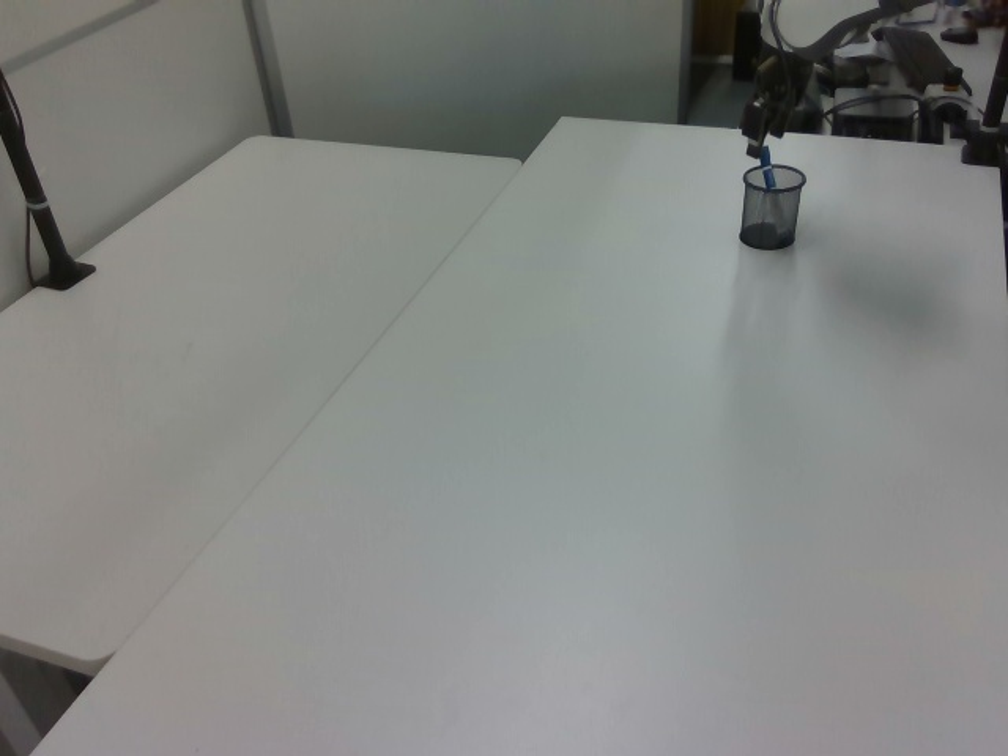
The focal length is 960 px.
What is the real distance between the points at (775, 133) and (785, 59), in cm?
17.5
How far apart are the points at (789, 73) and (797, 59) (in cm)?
2.1
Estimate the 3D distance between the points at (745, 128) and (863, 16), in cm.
30.1
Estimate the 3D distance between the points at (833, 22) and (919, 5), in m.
0.099
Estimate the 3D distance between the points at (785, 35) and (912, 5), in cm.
15.8
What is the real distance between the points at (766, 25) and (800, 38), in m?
0.161
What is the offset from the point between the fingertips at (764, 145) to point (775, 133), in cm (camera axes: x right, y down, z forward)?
2.0, -2.2, 1.3
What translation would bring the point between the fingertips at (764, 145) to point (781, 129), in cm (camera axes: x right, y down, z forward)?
2.7, -2.4, 0.2
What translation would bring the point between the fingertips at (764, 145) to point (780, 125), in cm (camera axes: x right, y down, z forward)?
2.3, -3.1, -0.1
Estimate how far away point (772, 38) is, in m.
1.287
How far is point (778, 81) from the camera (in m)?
1.326
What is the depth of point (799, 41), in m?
1.149
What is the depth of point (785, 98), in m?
1.357
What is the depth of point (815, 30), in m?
1.127
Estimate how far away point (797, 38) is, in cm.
114.7
